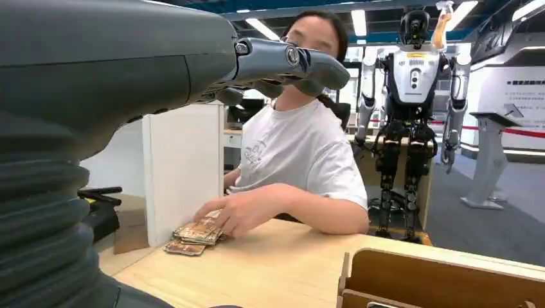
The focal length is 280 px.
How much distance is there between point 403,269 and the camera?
16.8 cm

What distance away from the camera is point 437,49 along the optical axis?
1.084 m

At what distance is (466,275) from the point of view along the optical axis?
0.523ft

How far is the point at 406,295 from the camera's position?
0.553ft

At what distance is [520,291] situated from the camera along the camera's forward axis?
153 mm

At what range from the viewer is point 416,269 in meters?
0.166

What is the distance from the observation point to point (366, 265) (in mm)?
175

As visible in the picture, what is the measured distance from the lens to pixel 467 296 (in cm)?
16.0
